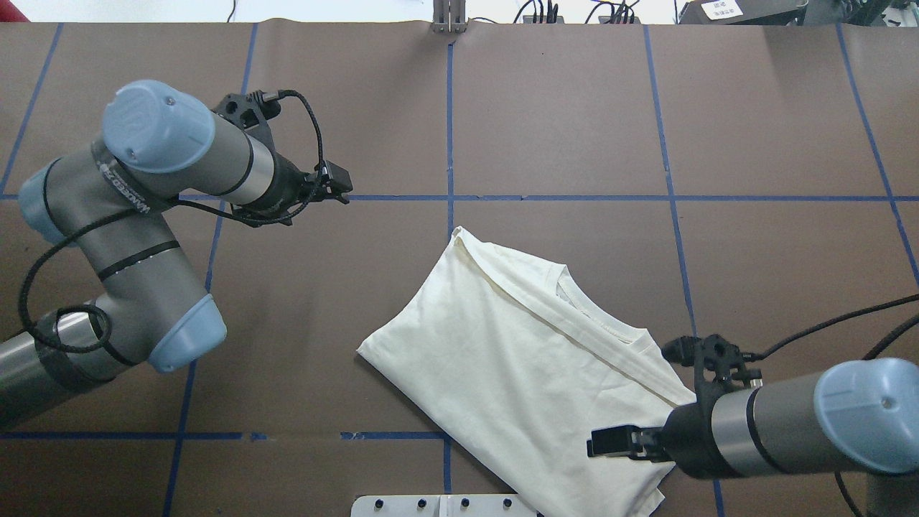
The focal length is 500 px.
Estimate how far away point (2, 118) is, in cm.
94.2
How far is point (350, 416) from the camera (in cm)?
76.4
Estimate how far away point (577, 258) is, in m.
0.859
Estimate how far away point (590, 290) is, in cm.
83.9
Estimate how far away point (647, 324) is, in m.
0.820
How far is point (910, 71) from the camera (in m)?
1.018
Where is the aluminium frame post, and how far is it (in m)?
(449, 16), 0.990 m
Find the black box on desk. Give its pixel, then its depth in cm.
(693, 12), 112.1 cm
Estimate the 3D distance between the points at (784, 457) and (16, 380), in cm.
64.6
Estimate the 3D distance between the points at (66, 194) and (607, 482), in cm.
72.3
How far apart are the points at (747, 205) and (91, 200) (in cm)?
95.2
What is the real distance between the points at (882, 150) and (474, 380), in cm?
87.8
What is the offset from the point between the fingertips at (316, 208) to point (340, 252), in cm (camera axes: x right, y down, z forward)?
0.3, 6.2, 13.1
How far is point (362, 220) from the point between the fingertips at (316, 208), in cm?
16.4
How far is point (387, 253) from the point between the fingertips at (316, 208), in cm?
16.8
